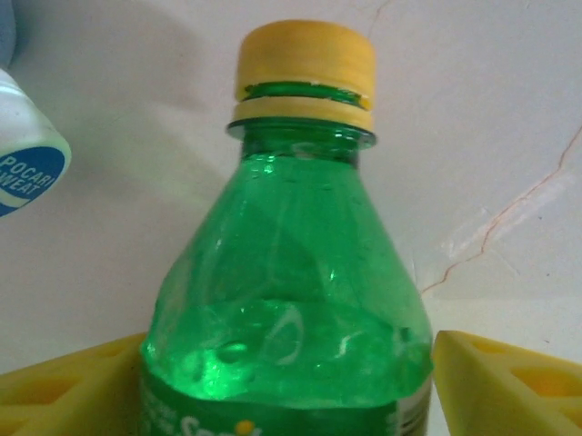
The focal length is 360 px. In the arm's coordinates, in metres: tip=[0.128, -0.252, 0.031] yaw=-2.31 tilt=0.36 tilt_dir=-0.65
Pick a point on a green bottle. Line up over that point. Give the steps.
Green bottle: pixel (286, 300)
Where the gripper would land: (298, 328)
Error right in the image ~ -0.001 m
Error up in the image ~ 0.023 m
Image right, in the arm's axes = (cos(yaw), sin(yaw)) = (cos(-2.31), sin(-2.31)) = (-0.674, -0.739)
Image up, in the arm's axes = (-sin(yaw), cos(yaw)) = (0.739, -0.674)
Move = error right * image right + error up * image up = -0.001 * (-0.674, -0.739) + 0.023 * (0.739, -0.674) = (0.018, -0.015) m
Target = tip + move = (0.128, -0.252) + (0.018, -0.015) = (0.146, -0.267) m
Distance to move = sqrt(0.018**2 + (-0.015)**2) = 0.023 m
Lined up before moving (within 0.02 m)? 0.023 >= 0.02, so no
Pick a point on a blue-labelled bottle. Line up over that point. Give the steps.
Blue-labelled bottle: pixel (27, 159)
Where the gripper would land: (298, 328)
Error right in the image ~ -0.056 m
Error up in the image ~ 0.049 m
Image right, in the arm's axes = (cos(yaw), sin(yaw)) = (cos(-2.31), sin(-2.31)) = (-0.674, -0.739)
Image up, in the arm's axes = (-sin(yaw), cos(yaw)) = (0.739, -0.674)
Move = error right * image right + error up * image up = -0.056 * (-0.674, -0.739) + 0.049 * (0.739, -0.674) = (0.074, 0.008) m
Target = tip + move = (0.128, -0.252) + (0.074, 0.008) = (0.202, -0.244) m
Distance to move = sqrt(0.074**2 + 0.008**2) = 0.074 m
Lined up before moving (within 0.02 m)? 0.074 >= 0.02, so no
